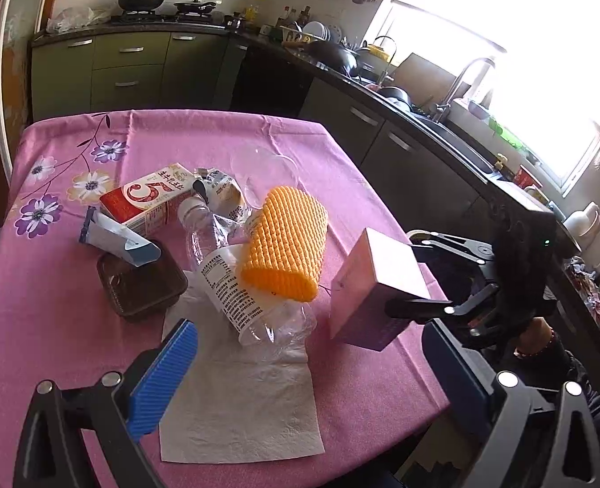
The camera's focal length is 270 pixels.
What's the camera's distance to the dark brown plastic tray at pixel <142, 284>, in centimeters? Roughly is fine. 22
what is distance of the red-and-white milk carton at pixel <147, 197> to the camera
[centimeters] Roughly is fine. 25
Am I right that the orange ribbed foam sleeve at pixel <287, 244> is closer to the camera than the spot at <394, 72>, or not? yes
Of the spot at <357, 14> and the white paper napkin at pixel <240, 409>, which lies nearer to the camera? white paper napkin at pixel <240, 409>
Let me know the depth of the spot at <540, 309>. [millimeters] 160
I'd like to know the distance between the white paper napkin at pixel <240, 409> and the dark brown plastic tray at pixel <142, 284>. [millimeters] 139
